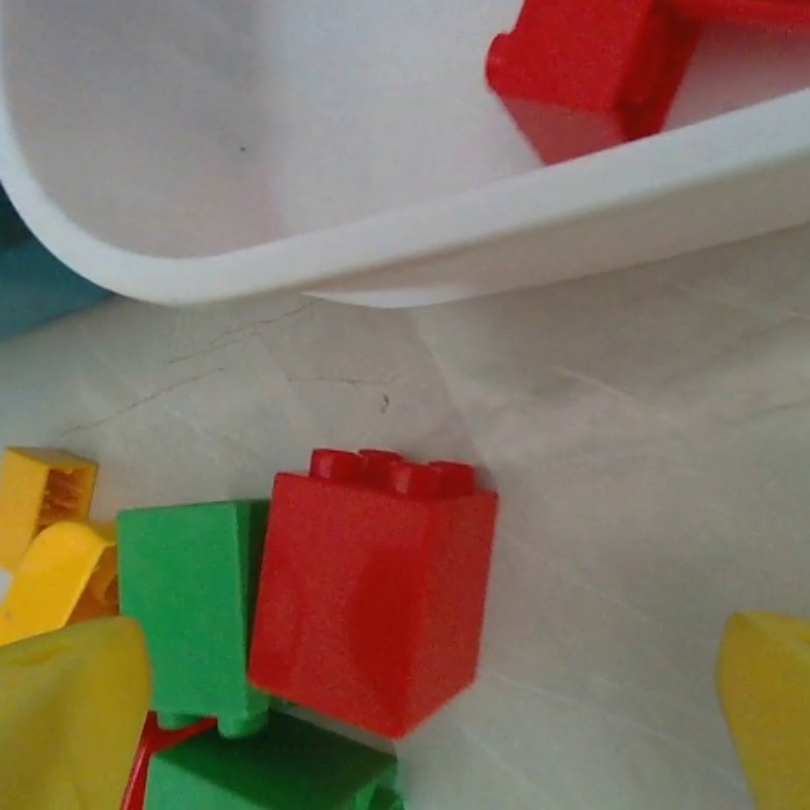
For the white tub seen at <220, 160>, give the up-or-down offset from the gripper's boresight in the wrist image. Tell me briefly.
Approximately 52 mm up.
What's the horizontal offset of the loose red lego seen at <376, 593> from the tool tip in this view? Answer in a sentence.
My estimate is 9 mm left.
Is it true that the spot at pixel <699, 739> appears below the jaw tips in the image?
Yes.
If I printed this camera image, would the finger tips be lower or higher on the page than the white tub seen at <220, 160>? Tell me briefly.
The finger tips are lower in the camera image.
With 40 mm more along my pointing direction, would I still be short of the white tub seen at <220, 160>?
yes
